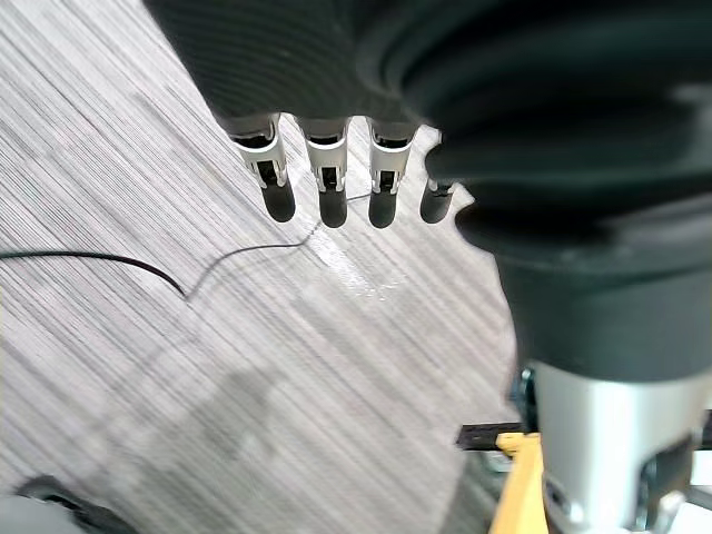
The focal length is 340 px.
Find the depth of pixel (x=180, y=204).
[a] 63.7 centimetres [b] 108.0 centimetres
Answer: [a] 63.7 centimetres
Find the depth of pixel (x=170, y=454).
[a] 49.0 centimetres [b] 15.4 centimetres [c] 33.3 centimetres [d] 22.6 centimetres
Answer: [a] 49.0 centimetres
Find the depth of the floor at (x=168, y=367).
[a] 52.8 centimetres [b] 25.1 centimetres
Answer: [a] 52.8 centimetres
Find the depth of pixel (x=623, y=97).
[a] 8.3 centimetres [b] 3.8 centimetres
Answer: [b] 3.8 centimetres
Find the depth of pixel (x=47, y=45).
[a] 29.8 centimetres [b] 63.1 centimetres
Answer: [b] 63.1 centimetres
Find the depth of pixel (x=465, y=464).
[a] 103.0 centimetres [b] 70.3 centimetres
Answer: [b] 70.3 centimetres
